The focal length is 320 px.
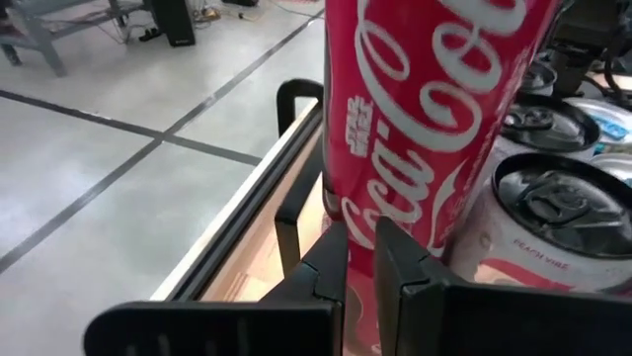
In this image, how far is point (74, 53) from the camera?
9.955 ft

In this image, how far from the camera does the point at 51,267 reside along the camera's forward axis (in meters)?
1.32

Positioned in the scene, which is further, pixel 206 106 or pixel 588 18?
pixel 206 106

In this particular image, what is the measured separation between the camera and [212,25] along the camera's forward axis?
3.66 m

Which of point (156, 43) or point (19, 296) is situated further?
point (156, 43)

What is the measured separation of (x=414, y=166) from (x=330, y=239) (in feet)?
0.13

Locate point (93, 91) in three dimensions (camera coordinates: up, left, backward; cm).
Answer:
(70.4, 177.5, -250.0)

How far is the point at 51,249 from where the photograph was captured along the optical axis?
1.39m

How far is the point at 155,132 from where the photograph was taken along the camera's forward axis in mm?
2074

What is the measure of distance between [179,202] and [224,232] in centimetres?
139.0

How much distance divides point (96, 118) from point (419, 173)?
2.65 m

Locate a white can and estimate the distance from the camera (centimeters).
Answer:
[558,222], 11.3 centimeters

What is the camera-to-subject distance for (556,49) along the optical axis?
1.688 feet

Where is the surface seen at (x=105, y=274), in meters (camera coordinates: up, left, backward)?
(-0.382, 0.868, -1.292)

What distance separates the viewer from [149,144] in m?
1.97

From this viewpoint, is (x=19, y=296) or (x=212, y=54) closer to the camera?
(x=19, y=296)

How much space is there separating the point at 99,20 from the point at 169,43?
630 mm

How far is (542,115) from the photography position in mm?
165
